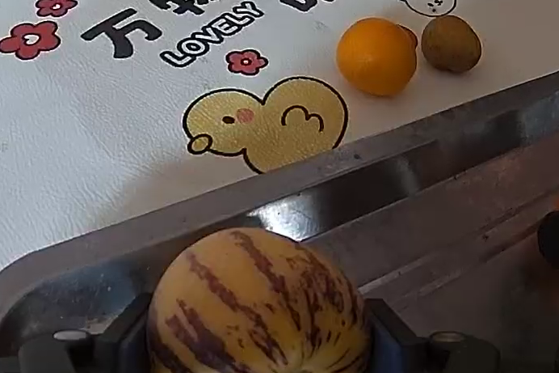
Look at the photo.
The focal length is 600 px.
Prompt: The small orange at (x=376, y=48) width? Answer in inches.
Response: 1.4 in

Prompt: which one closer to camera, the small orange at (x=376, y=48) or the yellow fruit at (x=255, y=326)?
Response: the yellow fruit

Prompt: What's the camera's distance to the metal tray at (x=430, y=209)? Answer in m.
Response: 0.209 m

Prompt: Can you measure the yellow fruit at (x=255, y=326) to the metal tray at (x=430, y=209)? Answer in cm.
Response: 11.5 cm

